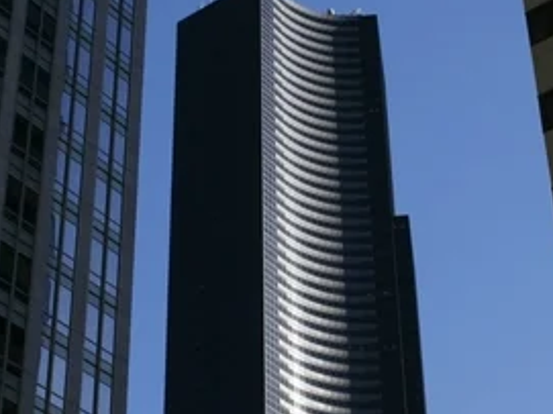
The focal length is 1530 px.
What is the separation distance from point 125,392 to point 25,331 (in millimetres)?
7330

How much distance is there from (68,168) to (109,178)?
3.84 m

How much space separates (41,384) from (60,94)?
16.2 meters

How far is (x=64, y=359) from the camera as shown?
228 ft

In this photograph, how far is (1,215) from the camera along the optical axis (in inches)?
2734

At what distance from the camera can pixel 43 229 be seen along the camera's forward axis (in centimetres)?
7141

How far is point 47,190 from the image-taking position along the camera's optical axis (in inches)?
2875

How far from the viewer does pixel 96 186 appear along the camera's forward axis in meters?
77.5

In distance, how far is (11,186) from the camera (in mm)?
71058

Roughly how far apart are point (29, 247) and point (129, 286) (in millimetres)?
7667

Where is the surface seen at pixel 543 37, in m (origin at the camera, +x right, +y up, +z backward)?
(8.13, 5.15, -46.17)

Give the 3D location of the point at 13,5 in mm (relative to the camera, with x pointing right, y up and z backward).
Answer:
(-13010, 9994, -75908)

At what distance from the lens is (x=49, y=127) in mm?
74984

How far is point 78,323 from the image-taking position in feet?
235

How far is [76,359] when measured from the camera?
231 feet

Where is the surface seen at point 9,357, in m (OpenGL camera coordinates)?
(-11.54, -6.52, -66.50)

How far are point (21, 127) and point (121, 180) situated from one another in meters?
7.85

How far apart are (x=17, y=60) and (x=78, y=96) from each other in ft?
15.6
